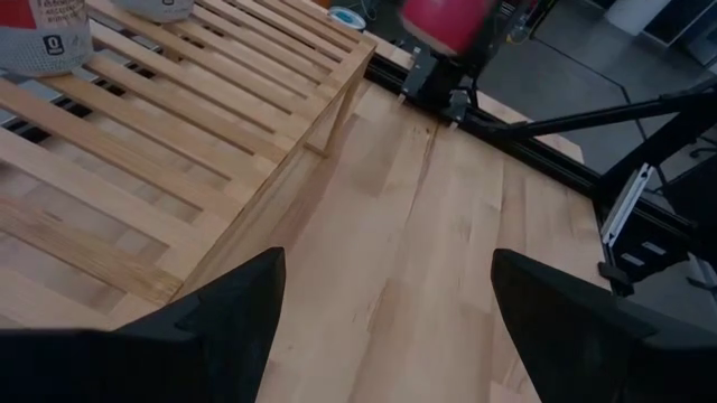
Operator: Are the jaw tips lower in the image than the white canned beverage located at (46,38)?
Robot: yes
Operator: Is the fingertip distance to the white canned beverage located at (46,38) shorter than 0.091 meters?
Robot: no
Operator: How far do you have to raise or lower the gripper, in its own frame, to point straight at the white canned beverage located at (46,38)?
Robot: 0.073 meters up
